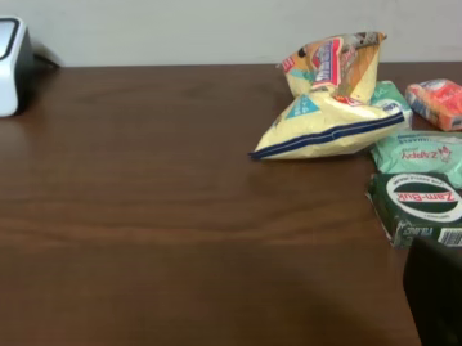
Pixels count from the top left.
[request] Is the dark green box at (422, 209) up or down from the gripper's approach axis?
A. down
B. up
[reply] A. down
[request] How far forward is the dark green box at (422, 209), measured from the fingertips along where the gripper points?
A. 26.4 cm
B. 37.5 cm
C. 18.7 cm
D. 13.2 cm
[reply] C. 18.7 cm
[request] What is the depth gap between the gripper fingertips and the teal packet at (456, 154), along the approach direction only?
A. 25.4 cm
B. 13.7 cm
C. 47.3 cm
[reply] A. 25.4 cm
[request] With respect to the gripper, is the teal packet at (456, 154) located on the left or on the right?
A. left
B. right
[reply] B. right
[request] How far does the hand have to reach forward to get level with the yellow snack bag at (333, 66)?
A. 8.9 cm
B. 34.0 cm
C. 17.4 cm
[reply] B. 34.0 cm
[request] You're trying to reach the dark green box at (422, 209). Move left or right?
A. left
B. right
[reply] B. right
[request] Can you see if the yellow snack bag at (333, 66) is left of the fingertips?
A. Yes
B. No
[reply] B. No
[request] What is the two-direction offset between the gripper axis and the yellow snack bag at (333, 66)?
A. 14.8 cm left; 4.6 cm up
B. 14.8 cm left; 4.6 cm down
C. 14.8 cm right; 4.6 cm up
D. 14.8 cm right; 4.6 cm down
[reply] D. 14.8 cm right; 4.6 cm down
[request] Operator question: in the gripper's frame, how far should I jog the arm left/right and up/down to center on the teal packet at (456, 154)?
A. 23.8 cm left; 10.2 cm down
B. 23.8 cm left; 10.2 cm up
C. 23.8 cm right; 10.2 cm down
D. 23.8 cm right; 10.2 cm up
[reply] C. 23.8 cm right; 10.2 cm down
